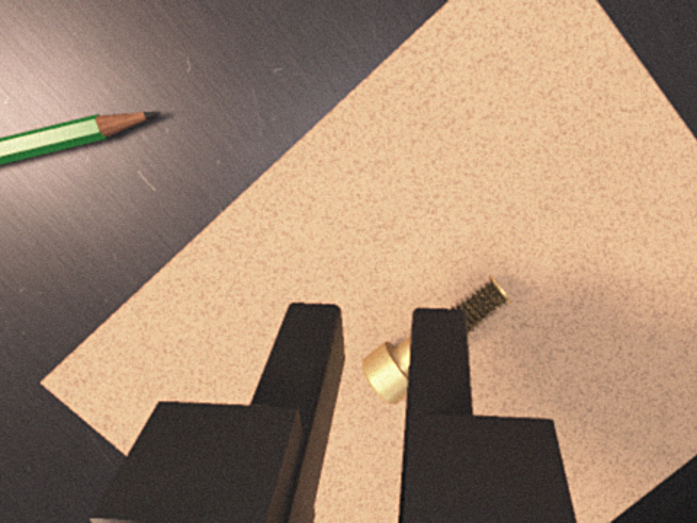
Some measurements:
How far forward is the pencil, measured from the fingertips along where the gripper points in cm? 11.2
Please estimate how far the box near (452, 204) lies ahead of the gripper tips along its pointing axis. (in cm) 6.5
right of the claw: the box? Yes
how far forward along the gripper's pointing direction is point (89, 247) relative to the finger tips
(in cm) 10.5
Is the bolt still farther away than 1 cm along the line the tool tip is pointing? Yes
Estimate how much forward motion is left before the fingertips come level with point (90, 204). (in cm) 11.2
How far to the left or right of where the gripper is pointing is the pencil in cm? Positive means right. -15.3
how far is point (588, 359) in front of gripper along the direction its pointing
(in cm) 4.8
